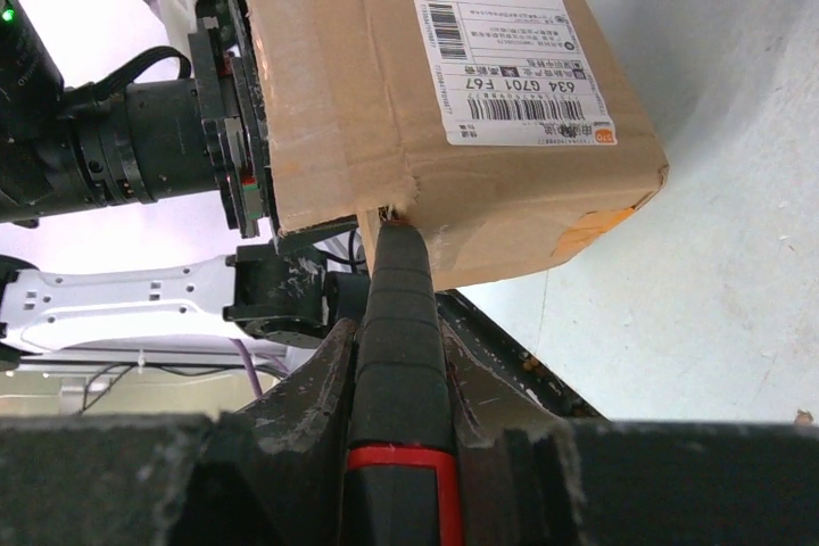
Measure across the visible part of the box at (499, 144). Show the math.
Physical size ≈ 15.5 cm
Opposite edges: (270, 144), (658, 144)
Size in pixels = 658 − 270 = 388 px
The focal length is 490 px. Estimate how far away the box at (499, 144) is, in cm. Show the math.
Depth = focal length × physical size ÷ size in pixels = 490 × 15.5 ÷ 388 = 19.6 cm
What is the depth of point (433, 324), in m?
0.116
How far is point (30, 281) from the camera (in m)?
0.405
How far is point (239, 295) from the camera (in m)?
0.399
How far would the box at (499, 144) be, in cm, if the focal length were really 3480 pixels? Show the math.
Depth = focal length × physical size ÷ size in pixels = 3480 × 15.5 ÷ 388 = 139.0 cm
